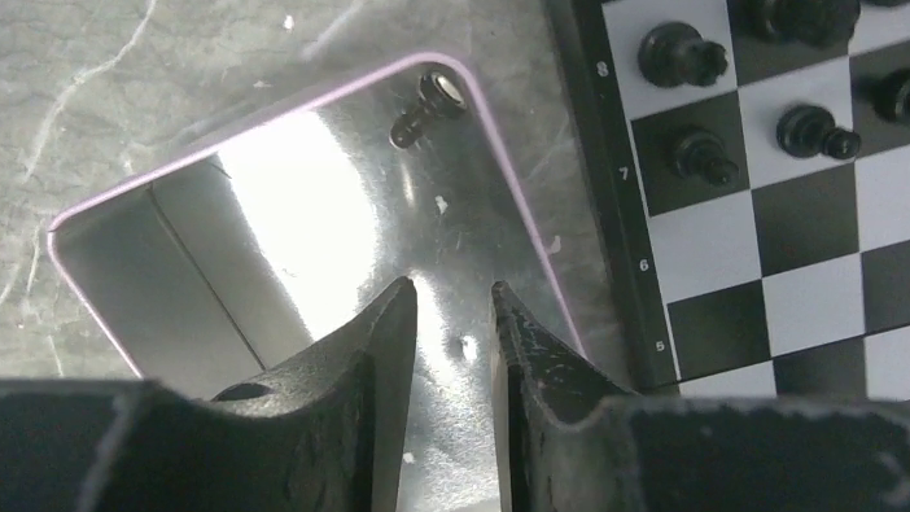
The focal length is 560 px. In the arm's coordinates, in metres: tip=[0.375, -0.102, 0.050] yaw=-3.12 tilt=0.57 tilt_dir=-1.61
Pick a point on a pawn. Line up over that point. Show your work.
Pawn: at (809, 132)
Where the gripper would land: (452, 236)
Offset right in the picture ≈ 0.101 m
Offset up in the picture ≈ 0.040 m
Picture right, in the arm's axes = (cos(yaw), sin(yaw)) = (cos(-3.12), sin(-3.12)) = (-1.000, -0.022)
Picture up, in the arm's axes = (-sin(yaw), cos(yaw)) = (0.022, -1.000)
Move = offset right × picture right + offset up × picture up = 0.101 × (-1.000, -0.022) + 0.040 × (0.022, -1.000) = (-0.100, -0.042) m
Goal = tip + move = (0.375, -0.102) + (-0.100, -0.042) = (0.275, -0.144) m
Length of the move = √((-0.100)² + (-0.042)²) = 0.108 m
Lined up before moving (within 0.02 m)? 0.108 ≥ 0.02, so no
